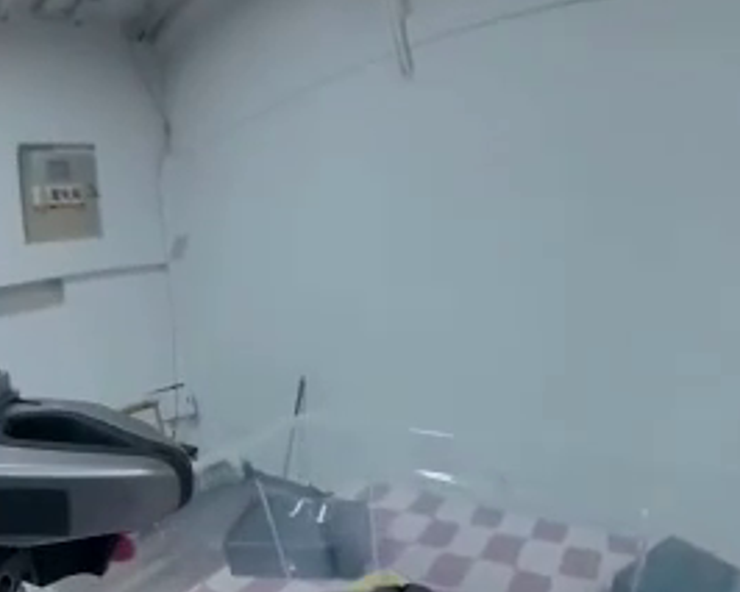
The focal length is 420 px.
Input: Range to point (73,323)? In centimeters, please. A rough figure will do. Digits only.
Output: 220
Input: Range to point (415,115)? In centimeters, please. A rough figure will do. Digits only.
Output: 164
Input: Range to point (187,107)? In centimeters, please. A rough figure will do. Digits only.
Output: 246
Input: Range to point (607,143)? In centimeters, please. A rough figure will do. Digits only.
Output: 125
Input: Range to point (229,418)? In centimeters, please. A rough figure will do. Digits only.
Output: 255
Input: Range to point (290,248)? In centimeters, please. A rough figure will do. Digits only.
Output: 209
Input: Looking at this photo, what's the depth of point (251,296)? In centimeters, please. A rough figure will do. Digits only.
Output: 228
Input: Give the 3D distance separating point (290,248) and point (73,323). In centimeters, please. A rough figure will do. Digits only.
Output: 137
